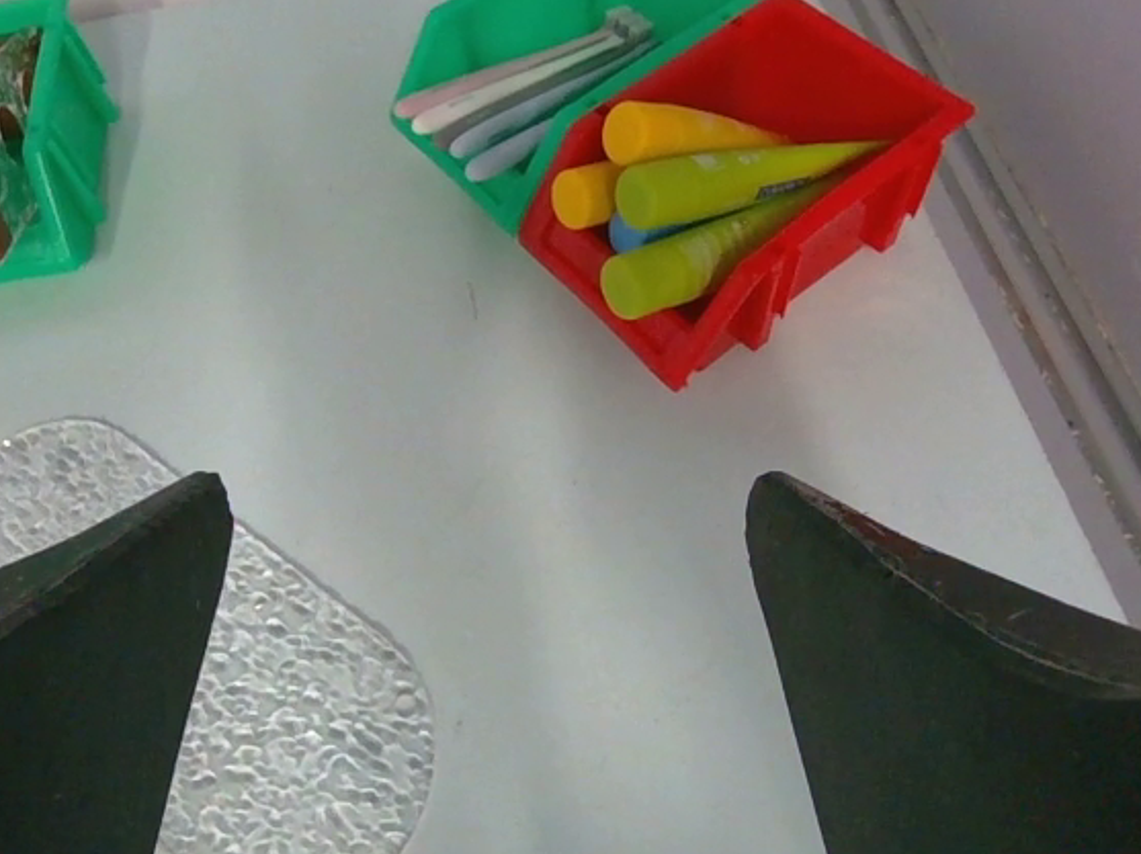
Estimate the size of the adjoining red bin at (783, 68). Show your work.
Physical span ≈ 18.3 cm
Edges: (582, 300), (893, 59)
Apparent span = √((893 - 582)² + (300 - 59)²) = 393 px
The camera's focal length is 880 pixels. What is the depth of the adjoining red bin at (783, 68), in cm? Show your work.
Depth = focal length × physical span / apparent span = 880 × 18.3 / 393 = 41.0 cm
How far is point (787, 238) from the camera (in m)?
0.368
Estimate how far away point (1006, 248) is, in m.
0.468
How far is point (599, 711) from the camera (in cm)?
35.9
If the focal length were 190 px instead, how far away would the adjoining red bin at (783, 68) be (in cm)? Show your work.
Depth = focal length × physical span / apparent span = 190 × 18.3 / 393 = 8.8 cm
